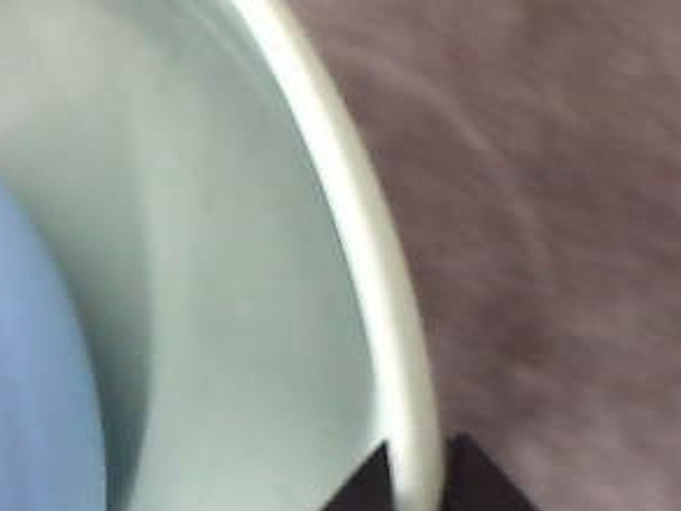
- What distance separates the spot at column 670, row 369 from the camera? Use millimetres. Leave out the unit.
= 154
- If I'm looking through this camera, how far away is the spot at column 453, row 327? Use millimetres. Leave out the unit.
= 176
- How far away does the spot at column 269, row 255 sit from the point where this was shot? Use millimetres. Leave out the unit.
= 127
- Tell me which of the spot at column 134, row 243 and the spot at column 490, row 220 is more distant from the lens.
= spot at column 490, row 220
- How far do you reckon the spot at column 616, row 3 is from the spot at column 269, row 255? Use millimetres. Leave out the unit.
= 73
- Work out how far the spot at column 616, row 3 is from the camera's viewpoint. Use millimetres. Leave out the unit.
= 161
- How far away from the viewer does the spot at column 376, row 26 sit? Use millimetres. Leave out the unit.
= 187
